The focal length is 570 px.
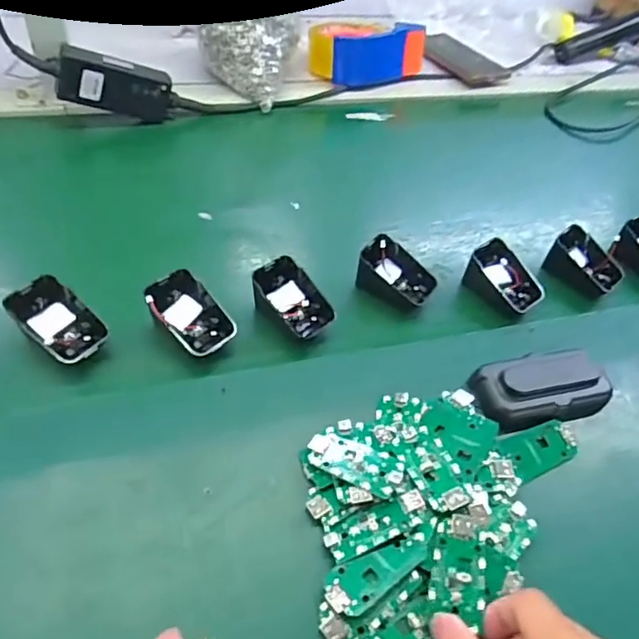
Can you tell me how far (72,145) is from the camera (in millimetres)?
656

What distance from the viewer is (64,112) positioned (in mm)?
647

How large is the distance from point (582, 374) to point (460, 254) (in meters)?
0.177

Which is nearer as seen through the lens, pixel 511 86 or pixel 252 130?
pixel 252 130

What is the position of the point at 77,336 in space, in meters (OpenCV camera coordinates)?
(-0.180, 0.013, 0.422)

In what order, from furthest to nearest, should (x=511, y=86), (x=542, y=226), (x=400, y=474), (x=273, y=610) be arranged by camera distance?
(x=511, y=86) → (x=542, y=226) → (x=400, y=474) → (x=273, y=610)

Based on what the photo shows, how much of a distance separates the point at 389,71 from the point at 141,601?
2.267 ft

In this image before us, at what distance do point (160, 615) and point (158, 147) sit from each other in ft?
1.784

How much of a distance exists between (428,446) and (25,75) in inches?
24.88

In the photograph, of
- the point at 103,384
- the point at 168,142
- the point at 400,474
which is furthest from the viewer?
the point at 168,142

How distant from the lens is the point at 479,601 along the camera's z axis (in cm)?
32.7

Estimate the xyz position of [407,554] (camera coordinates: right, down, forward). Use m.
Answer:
(0.052, 0.140, 0.338)

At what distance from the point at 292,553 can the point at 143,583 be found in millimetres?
88

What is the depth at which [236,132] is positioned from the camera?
732 mm

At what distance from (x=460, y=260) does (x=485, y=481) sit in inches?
9.74

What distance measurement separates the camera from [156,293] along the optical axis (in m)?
0.429

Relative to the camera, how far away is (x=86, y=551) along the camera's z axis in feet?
1.107

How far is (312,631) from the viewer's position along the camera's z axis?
0.320m

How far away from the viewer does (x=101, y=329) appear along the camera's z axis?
0.422 meters

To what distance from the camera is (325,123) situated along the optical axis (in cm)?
80.0

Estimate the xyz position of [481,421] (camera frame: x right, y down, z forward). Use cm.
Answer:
(11.4, 7.2, 39.7)

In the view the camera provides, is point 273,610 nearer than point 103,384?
Yes

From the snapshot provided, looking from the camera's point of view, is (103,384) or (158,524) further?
(103,384)
